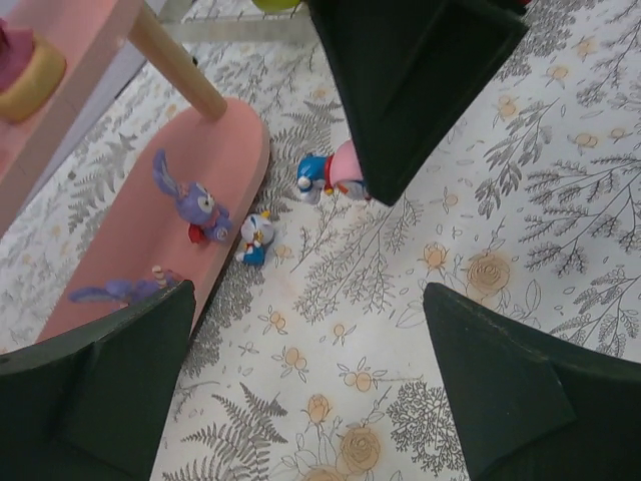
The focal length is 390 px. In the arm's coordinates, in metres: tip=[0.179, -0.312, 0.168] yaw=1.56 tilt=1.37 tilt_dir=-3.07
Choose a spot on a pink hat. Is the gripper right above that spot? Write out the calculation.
Pink hat: at (16, 40)
Spot straight below the gripper: (392, 362)
Gap right in the picture ≈ -0.138 m
Gap up in the picture ≈ 0.132 m
Picture right, in the arm's axes = (cos(yaw), sin(yaw)) = (cos(1.56), sin(1.56)) = (0.011, 1.000)
Picture up, in the arm's axes = (-sin(yaw), cos(yaw)) = (-1.000, 0.011)
Move = gap right * picture right + gap up * picture up = -0.138 * (0.011, 1.000) + 0.132 * (-1.000, 0.011) = (-0.134, -0.137) m
New position = tip + move = (0.179, -0.312) + (-0.134, -0.137) = (0.045, -0.449) m
Length of the move = sqrt((-0.134)^2 + (-0.137)^2) = 0.192 m
Lined up (within 0.02 m)? 0.192 >= 0.02, so no
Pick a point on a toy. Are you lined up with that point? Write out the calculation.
Toy: at (207, 217)
Spot straight below the gripper: (392, 362)
Gap right in the picture ≈ -0.129 m
Gap up in the picture ≈ 0.112 m
Picture right, in the arm's axes = (cos(yaw), sin(yaw)) = (cos(1.56), sin(1.56)) = (0.011, 1.000)
Picture up, in the arm's axes = (-sin(yaw), cos(yaw)) = (-1.000, 0.011)
Move = gap right * picture right + gap up * picture up = -0.129 * (0.011, 1.000) + 0.112 * (-1.000, 0.011) = (-0.113, -0.128) m
New position = tip + move = (0.179, -0.312) + (-0.113, -0.128) = (0.066, -0.440) m
Length of the move = sqrt((-0.113)^2 + (-0.128)^2) = 0.171 m
Lined up (within 0.02 m)? 0.171 >= 0.02, so no
